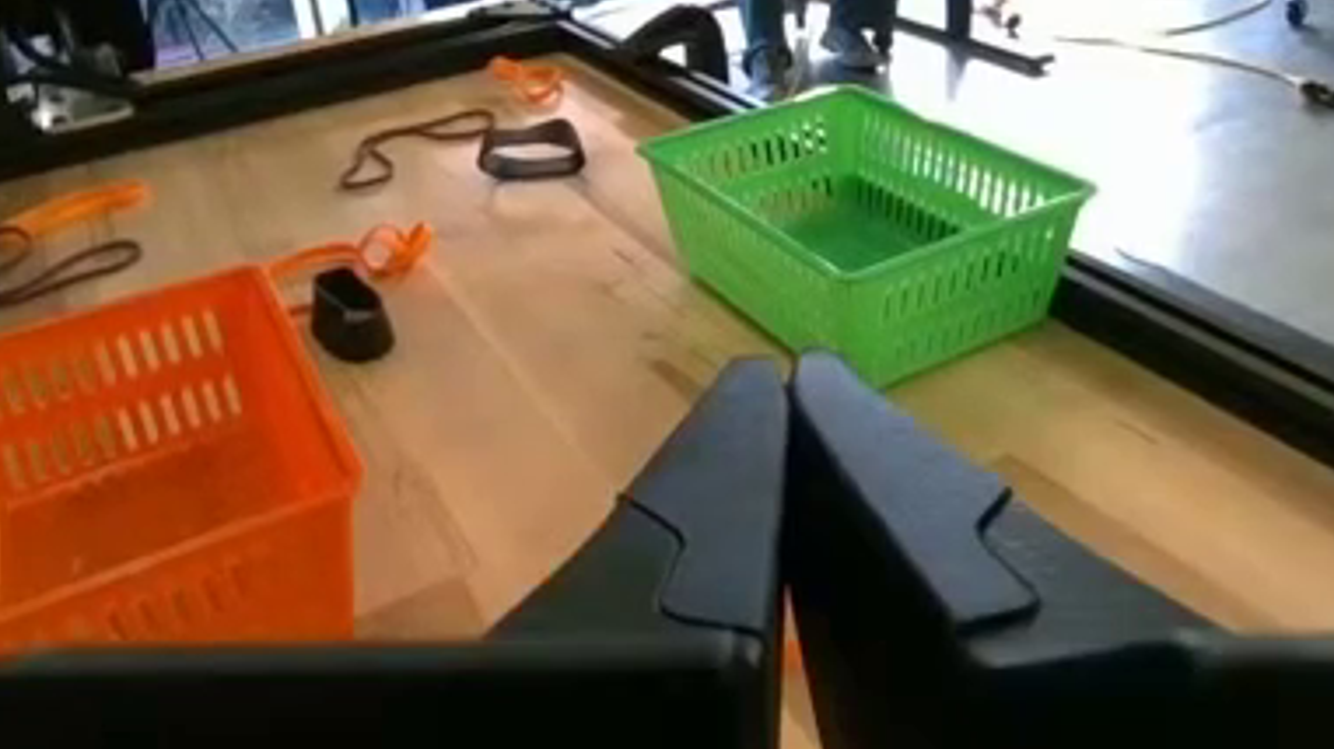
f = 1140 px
what is distance of the orange basket seen at x=120, y=470 to the camera

approx. 0.382 metres

width of the green basket seen at x=866, y=225?

approx. 0.173 metres

